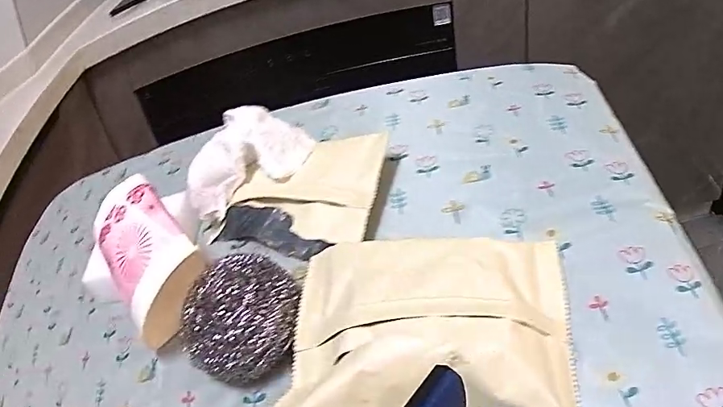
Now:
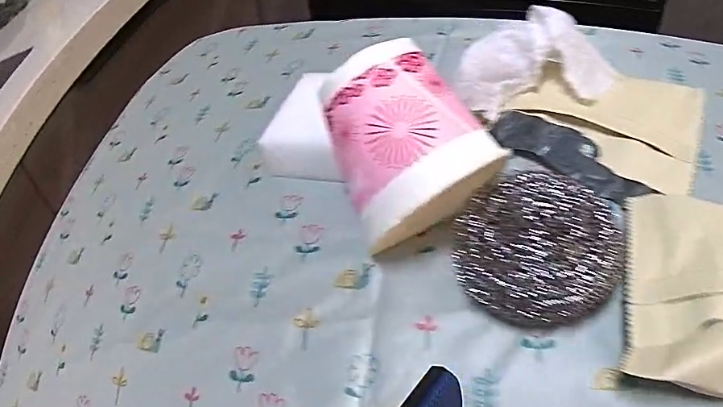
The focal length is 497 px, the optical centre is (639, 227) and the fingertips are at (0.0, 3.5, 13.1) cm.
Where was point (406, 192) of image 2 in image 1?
[141, 301]
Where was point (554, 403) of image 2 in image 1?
out of view
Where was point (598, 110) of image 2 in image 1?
[292, 183]
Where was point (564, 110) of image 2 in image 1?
[265, 192]
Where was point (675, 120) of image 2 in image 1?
[356, 171]
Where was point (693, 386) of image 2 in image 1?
out of view
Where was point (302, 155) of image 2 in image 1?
[104, 286]
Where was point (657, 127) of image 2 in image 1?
[337, 184]
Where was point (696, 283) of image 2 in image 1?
[338, 322]
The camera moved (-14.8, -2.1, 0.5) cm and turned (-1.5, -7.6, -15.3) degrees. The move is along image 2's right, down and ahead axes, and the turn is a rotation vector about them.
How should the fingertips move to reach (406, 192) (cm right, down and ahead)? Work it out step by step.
Same point in image 1: (141, 301)
Lens distortion: too large to triangulate
Depth by eye ≈ 19.3 cm
Right of the camera ≈ -9.8 cm
Down from the camera ≈ -1.4 cm
Offset = (right, down, depth) - fingertips = (-9.8, -1.4, 19.3) - (0.0, 3.5, 13.1) = (-9.8, -4.9, 6.2) cm
Would closing now pinch that exact spot? no
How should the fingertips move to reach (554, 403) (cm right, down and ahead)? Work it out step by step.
Same point in image 1: out of view, so can't triangulate
Depth by eye ≈ 20.1 cm
Right of the camera ≈ -3.6 cm
Down from the camera ≈ 7.5 cm
Offset = (right, down, depth) - fingertips = (-3.6, 7.5, 20.1) - (0.0, 3.5, 13.1) = (-3.6, 4.0, 7.0) cm
Would closing now pinch that exact spot? no
